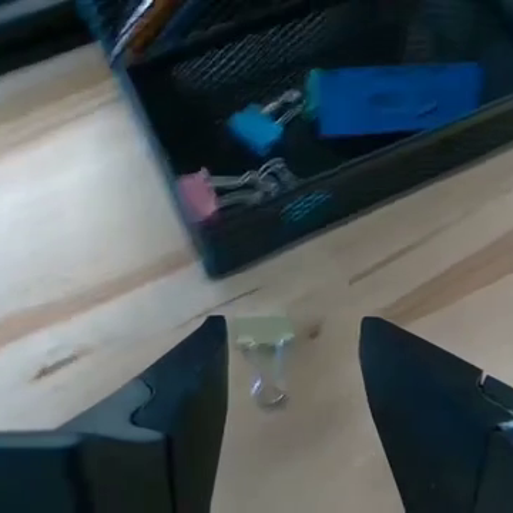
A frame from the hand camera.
The segment joining the blue block at (394, 97) and the small pale clip at (265, 355) has a length of 8.9 centimeters.
The distance separating the blue clip at (261, 127) and the pink clip at (208, 193) is roughly 2.9 centimeters.
Along its longest axis, the blue block at (394, 97) measures 5.4 centimeters.
The blue block at (394, 97) is approximately 2.0 centimeters in width.
